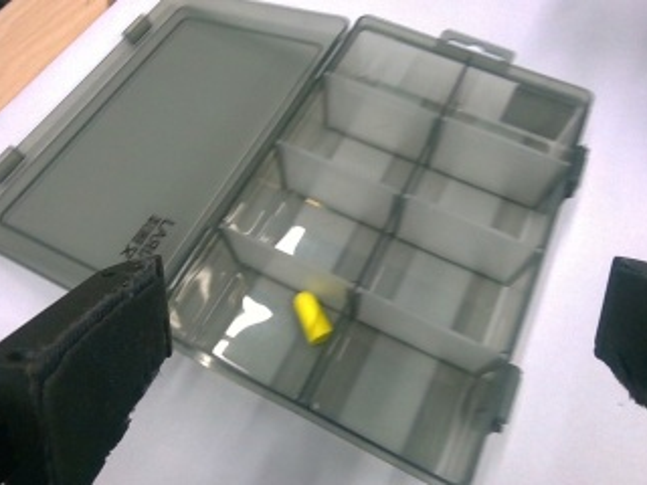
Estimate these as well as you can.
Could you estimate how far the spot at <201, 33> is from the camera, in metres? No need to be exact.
Depth: 0.29 metres.
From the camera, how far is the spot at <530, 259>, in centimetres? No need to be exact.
19 centimetres or so.
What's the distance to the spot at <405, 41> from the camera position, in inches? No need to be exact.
It's 9 inches away.
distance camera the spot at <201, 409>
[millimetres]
It's 198 millimetres away.
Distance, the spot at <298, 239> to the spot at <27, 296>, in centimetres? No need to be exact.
14 centimetres or so.
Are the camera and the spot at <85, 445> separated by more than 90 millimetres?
no
